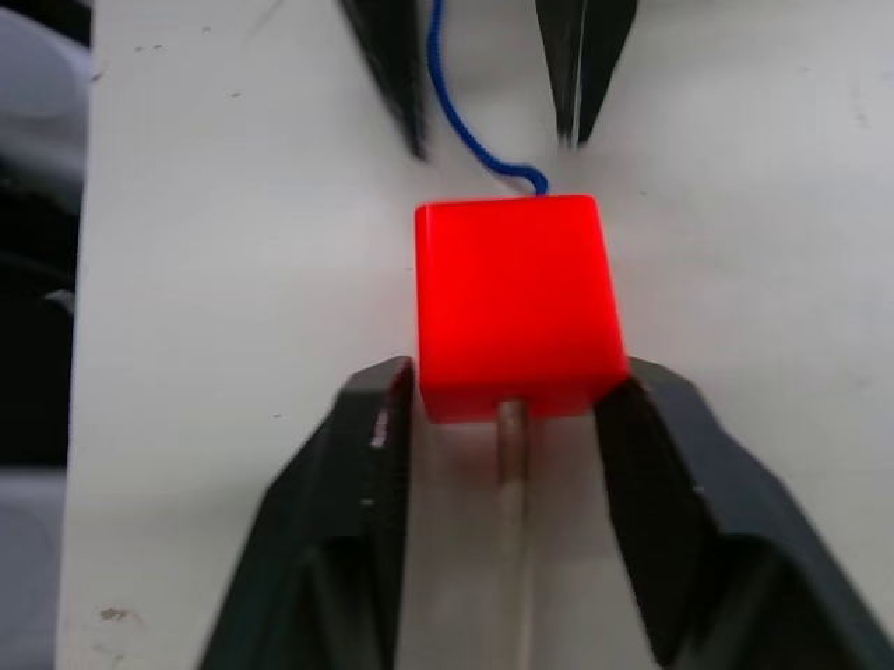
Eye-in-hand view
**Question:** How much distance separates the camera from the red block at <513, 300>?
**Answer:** It's about 8.1 cm away.

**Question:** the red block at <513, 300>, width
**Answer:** Close to 2.9 cm.

